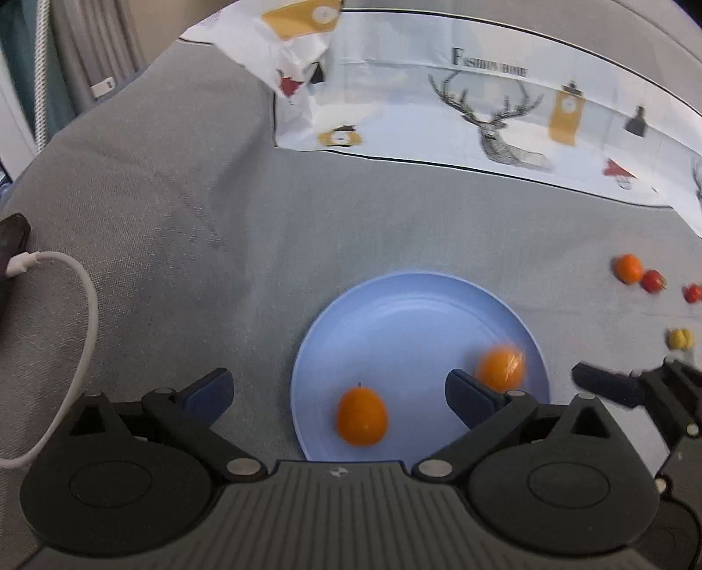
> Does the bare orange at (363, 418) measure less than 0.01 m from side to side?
no
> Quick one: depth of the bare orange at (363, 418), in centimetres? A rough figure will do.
19 cm
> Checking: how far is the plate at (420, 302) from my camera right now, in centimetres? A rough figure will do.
26 cm
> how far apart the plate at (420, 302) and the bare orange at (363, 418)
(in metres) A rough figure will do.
0.11 m
